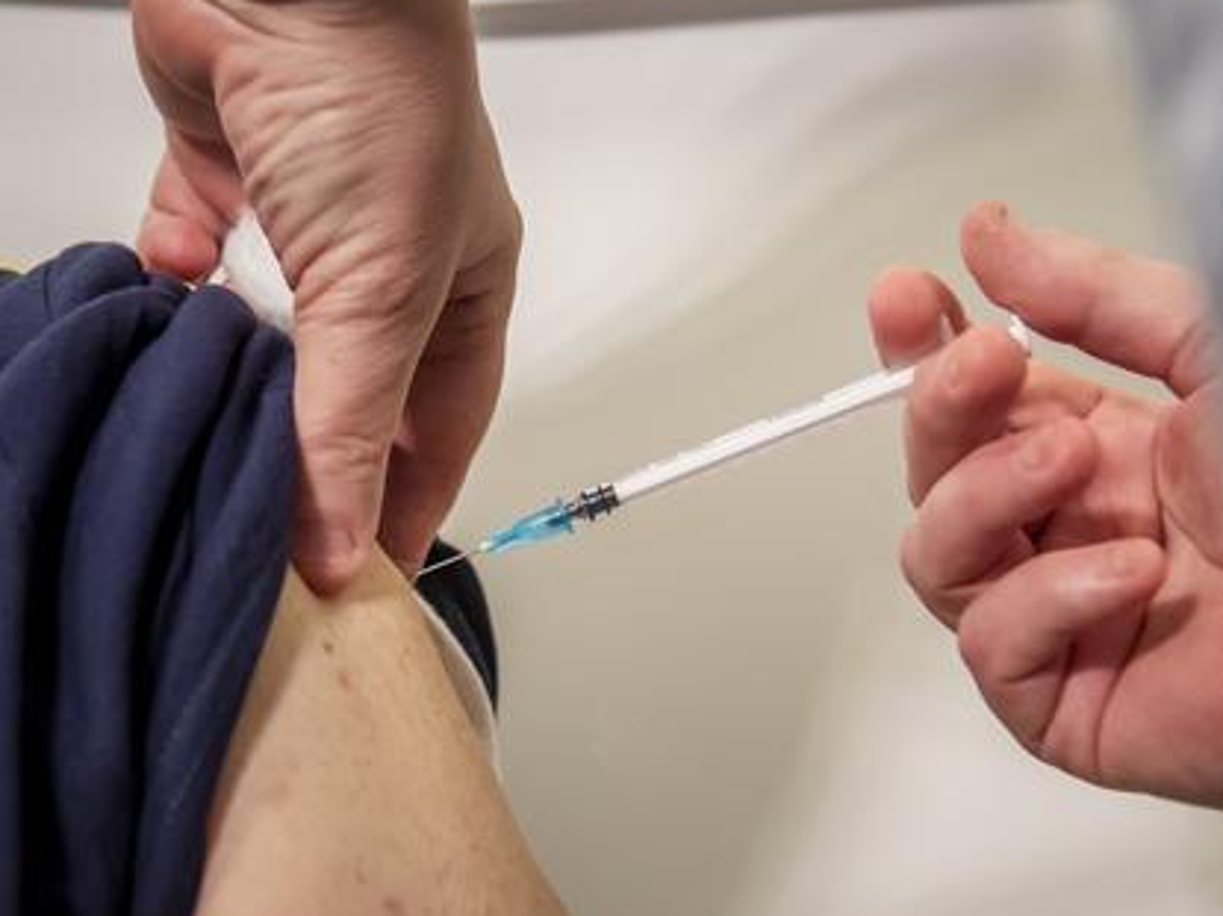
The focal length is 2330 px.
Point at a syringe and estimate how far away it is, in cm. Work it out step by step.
Position in the image: (702, 460)
Opposite edges: (431, 566), (1027, 331)
Size in pixels = sqrt((1027 - 431)^2 + (566 - 331)^2) = 641 px
Actual size ≈ 12.5 cm
Distance = focal length * actual size / size in pixels = 2330 * 12.5 / 641 = 45.4 cm
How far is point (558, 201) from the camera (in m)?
0.59
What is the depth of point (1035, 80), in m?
0.60
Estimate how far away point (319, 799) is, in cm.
35.5
